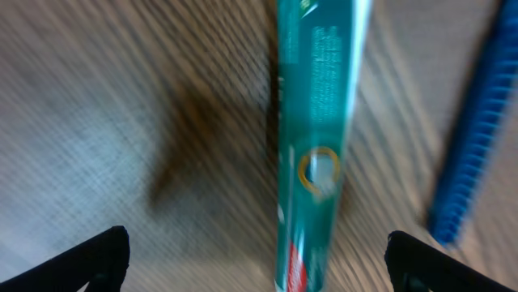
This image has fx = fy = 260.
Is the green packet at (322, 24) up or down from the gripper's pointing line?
Up
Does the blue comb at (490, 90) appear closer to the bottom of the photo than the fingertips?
No
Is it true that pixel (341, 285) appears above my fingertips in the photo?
No
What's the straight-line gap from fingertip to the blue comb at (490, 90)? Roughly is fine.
Roughly 103 millimeters
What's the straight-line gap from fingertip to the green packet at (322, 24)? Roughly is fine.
Roughly 74 millimeters
